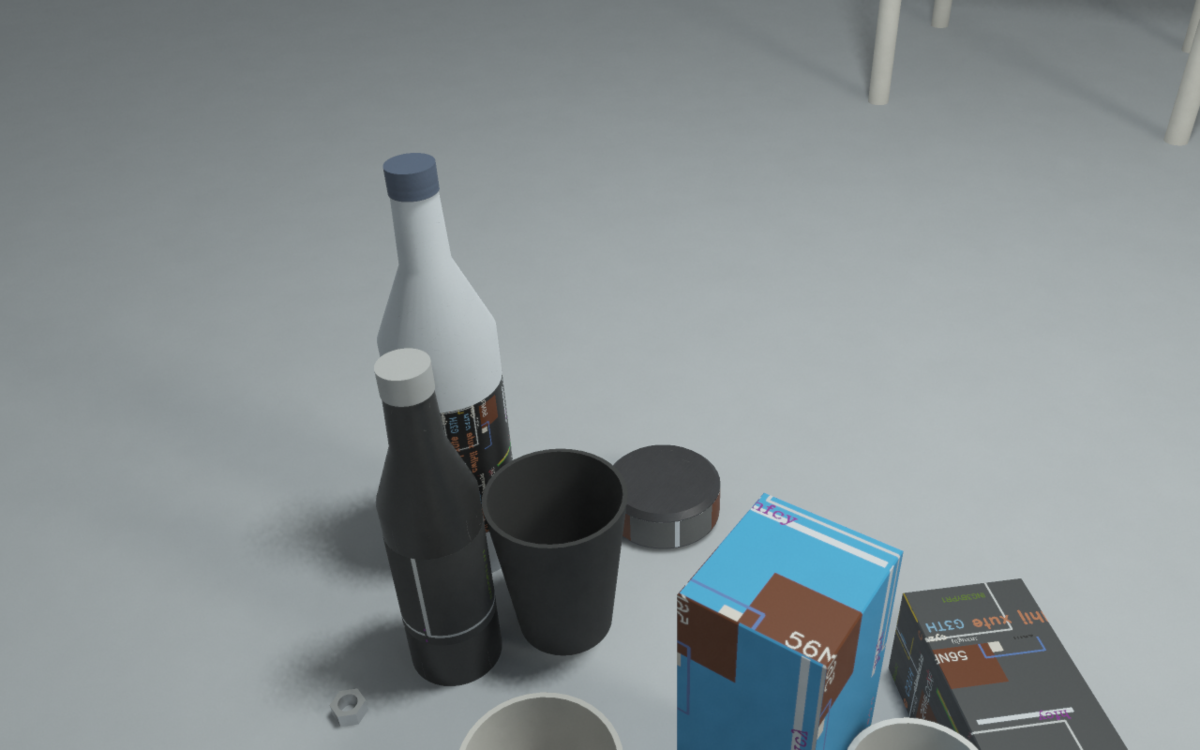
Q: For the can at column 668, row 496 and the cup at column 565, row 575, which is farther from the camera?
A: The can.
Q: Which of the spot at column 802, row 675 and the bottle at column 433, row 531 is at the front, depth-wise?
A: The spot at column 802, row 675.
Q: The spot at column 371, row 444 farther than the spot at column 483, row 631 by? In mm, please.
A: 217 millimeters.
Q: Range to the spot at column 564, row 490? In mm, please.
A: 668 millimeters.
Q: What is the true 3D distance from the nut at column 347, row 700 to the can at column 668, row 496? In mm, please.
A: 258 millimeters.
